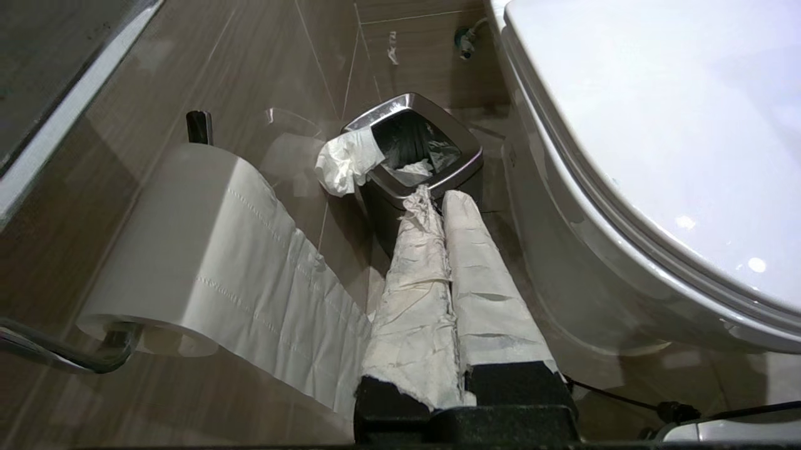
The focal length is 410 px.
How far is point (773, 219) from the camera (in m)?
0.330
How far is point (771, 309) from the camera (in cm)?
30.6
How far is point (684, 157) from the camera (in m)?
0.375
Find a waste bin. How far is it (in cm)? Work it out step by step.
Position in the image: (429, 147)
Opposite edges: (361, 194), (470, 132)
Size in the image = √((470 - 361)² + (194 - 132)²) = 125 px
Real size ≈ 20.6 cm
Depth = focal length · real size / size in the image = 410 · 20.6 / 125 = 67.6 cm
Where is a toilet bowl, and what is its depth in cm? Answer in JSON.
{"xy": [652, 145], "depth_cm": 38.8}
